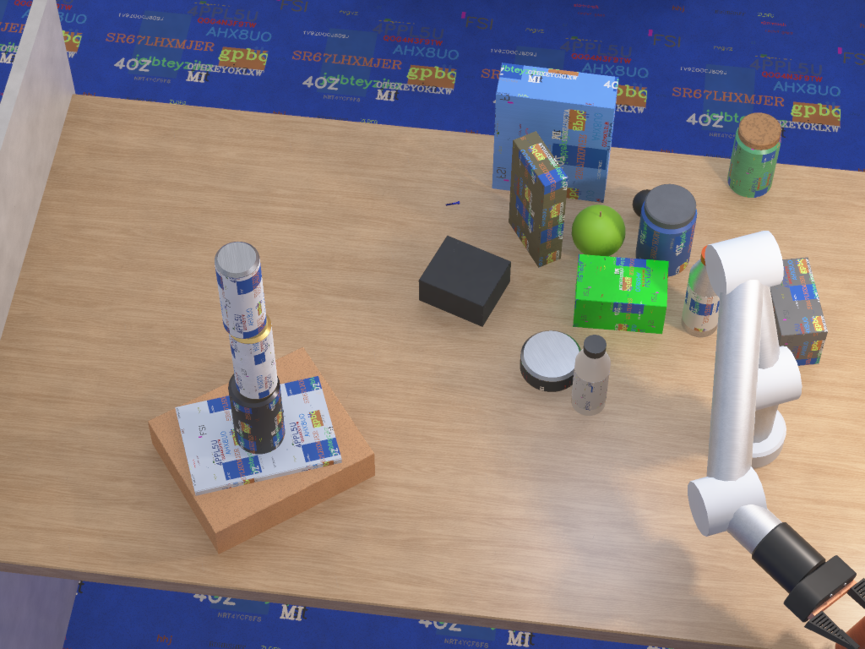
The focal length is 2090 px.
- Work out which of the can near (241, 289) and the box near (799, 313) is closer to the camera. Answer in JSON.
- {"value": "can"}
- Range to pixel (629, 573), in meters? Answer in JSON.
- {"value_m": 2.72}
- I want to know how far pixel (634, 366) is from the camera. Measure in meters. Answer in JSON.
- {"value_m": 2.90}
